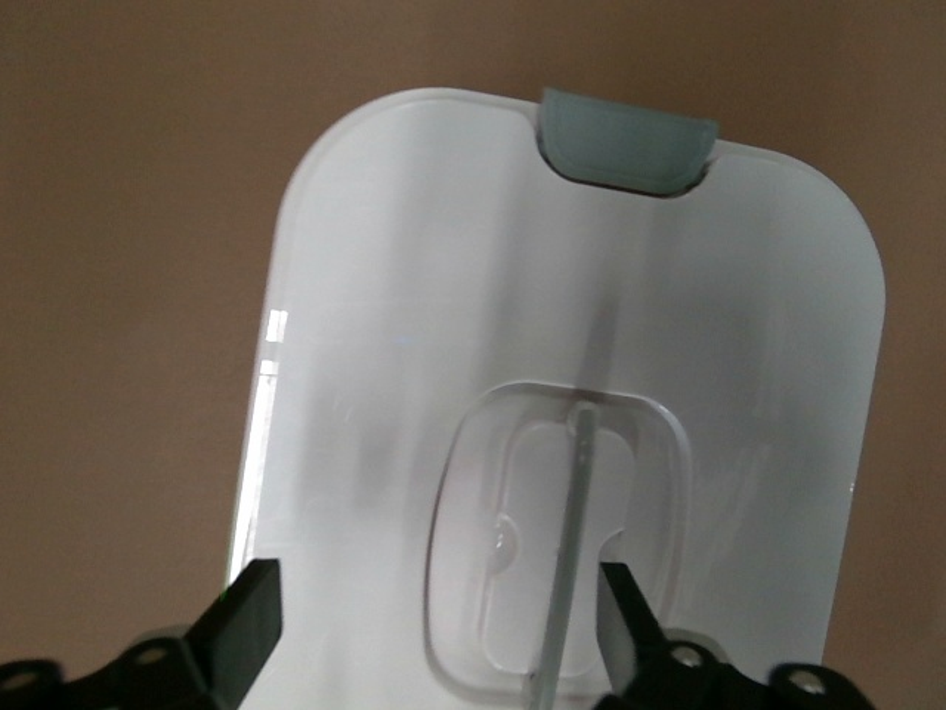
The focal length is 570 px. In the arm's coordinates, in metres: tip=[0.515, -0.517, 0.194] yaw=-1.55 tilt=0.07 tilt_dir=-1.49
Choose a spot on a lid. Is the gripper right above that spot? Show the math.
Lid: at (464, 295)
Spot straight below the gripper: (441, 516)
Offset right in the picture ≈ 0.011 m
Offset up in the picture ≈ 0.082 m
Picture right, in the arm's axes = (cos(yaw), sin(yaw)) = (cos(-1.55), sin(-1.55)) = (0.021, -1.000)
Picture up, in the arm's axes = (-sin(yaw), cos(yaw)) = (1.000, 0.021)
Move = offset right × picture right + offset up × picture up = 0.011 × (0.021, -1.000) + 0.082 × (1.000, 0.021) = (0.082, -0.009) m
Target = tip + move = (0.515, -0.517) + (0.082, -0.009) = (0.597, -0.526) m
Length of the move = √(0.082² + (-0.009)²) = 0.082 m
Lined up (within 0.02 m)? 0.082 ≥ 0.02, so no
